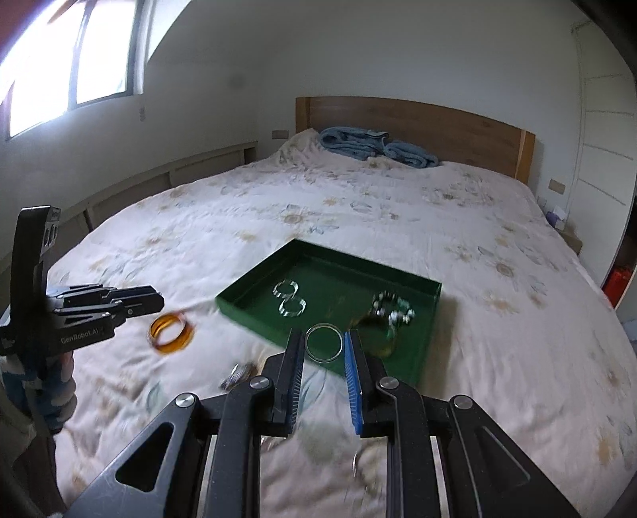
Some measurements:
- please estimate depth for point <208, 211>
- That's 727 millimetres.
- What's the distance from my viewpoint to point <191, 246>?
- It's about 531 millimetres away.
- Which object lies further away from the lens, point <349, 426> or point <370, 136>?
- Point <370, 136> sits farther back.
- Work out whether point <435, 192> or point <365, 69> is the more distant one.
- Point <365, 69> lies farther out.
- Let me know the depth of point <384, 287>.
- The camera is 424 millimetres from point <384, 287>.
